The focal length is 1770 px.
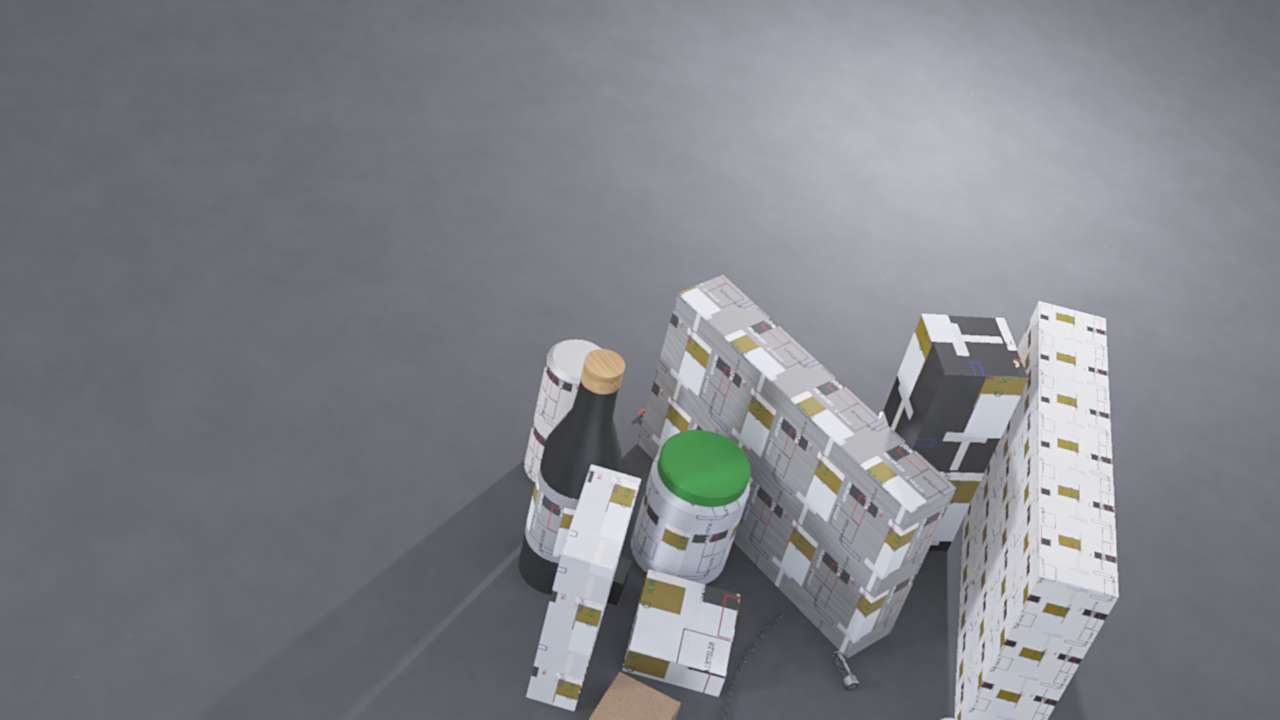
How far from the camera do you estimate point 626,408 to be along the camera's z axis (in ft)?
5.251

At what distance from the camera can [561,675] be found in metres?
1.322

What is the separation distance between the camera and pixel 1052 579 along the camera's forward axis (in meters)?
1.266

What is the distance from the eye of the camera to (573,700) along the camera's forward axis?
1.339 meters

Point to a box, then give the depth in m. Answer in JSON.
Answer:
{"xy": [582, 586], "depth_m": 1.254}

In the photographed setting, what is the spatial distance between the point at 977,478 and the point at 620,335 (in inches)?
14.77

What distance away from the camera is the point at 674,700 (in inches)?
53.06

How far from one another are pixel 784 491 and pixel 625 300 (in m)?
0.351

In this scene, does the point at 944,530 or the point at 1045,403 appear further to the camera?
the point at 944,530

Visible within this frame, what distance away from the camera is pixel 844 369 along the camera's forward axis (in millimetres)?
1697

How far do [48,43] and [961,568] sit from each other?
3.496ft

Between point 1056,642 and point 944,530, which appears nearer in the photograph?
point 1056,642

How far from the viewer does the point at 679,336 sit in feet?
4.821

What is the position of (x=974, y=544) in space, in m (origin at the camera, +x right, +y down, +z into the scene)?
(0.284, 0.157, 1.506)

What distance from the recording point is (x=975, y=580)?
4.811 ft

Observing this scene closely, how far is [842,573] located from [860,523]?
58mm

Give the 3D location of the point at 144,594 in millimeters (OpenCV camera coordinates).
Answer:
(-377, 178, 1350)
